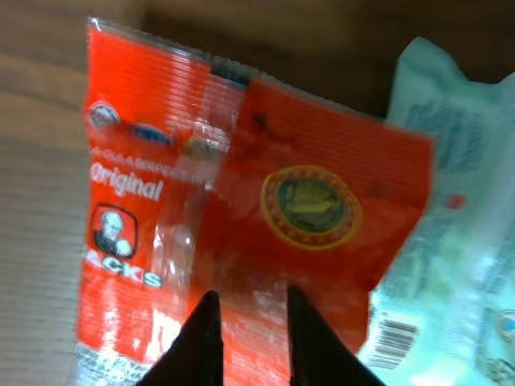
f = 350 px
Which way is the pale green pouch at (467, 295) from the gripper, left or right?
Looks like right.
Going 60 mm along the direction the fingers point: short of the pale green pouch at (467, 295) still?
Nope.
